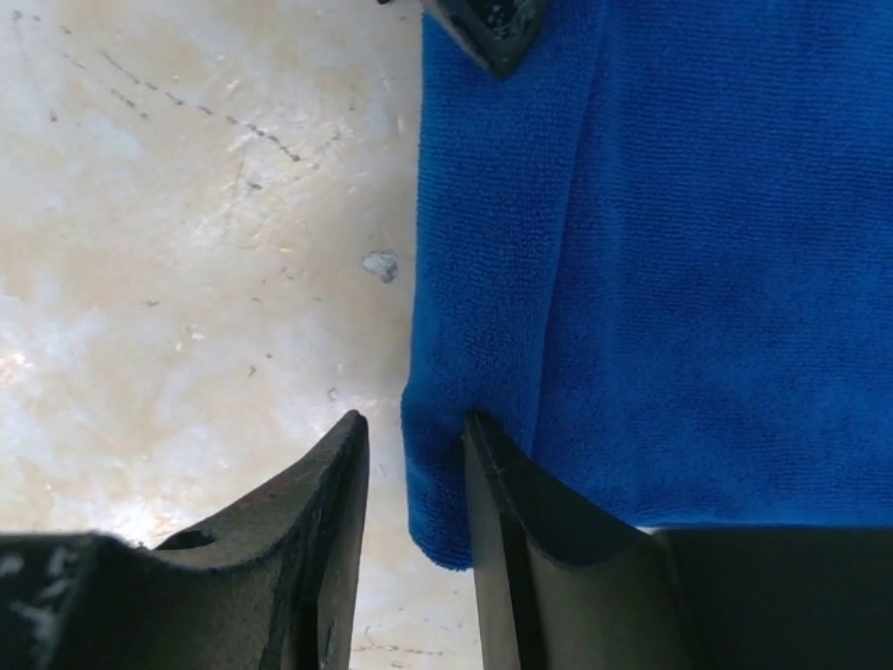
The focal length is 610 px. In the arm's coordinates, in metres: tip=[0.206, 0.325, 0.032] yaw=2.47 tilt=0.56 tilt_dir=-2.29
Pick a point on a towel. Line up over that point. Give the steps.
Towel: pixel (720, 265)
Going straight down, the gripper lands at: (419, 422)
Gap right in the image ≈ 0.072 m
Gap up in the image ≈ 0.038 m
Image right, in the arm's axes = (cos(yaw), sin(yaw)) = (cos(2.47), sin(2.47)) = (-0.783, 0.622)
Image up, in the arm's axes = (-sin(yaw), cos(yaw)) = (-0.622, -0.783)
Move = gap right × image right + gap up × image up = 0.072 × (-0.783, 0.622) + 0.038 × (-0.622, -0.783) = (-0.080, 0.015) m
Goal = tip + move = (0.206, 0.325) + (-0.080, 0.015) = (0.126, 0.340) m
Length of the move = √((-0.080)² + 0.015²) = 0.081 m
Lined up before the move (within 0.02 m)? 0.081 ≥ 0.02, so no
